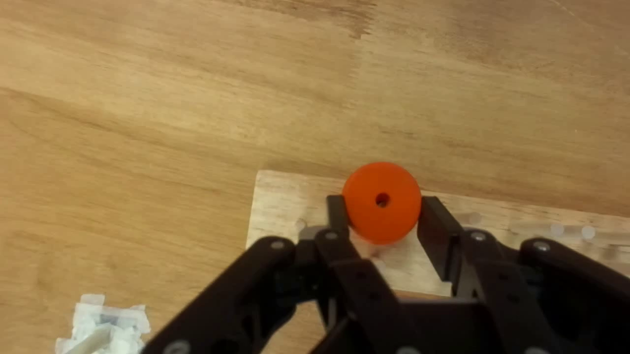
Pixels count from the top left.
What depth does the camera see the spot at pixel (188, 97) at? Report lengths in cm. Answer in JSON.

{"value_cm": 21.1}

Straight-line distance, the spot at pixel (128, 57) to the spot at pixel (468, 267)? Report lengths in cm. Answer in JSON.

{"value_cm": 21.2}

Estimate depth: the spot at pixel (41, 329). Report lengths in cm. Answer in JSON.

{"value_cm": 19.2}

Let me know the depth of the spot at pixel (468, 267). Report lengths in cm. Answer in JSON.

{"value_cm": 10.6}

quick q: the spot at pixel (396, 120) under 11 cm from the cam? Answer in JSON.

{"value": false}

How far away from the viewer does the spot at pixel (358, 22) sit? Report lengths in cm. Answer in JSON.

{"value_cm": 21.9}

